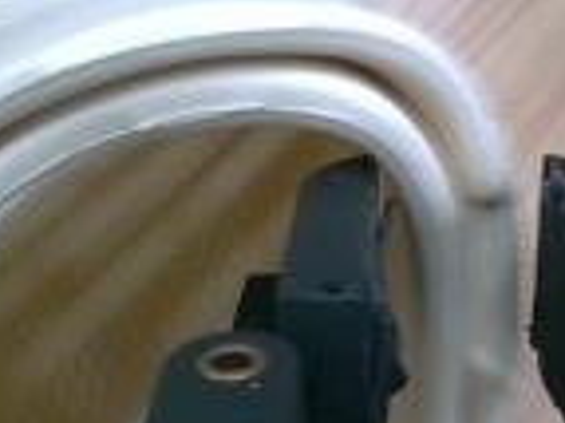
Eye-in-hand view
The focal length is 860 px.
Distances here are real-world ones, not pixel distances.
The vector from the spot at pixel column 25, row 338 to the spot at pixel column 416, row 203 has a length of 95 millimetres.
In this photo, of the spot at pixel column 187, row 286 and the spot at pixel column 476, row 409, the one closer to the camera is the spot at pixel column 476, row 409.
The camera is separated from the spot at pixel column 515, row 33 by 211 millimetres.
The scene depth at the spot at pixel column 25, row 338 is 173 millimetres.
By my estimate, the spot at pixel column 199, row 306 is 180 millimetres from the camera.
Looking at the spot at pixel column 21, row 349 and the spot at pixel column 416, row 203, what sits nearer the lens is the spot at pixel column 416, row 203.
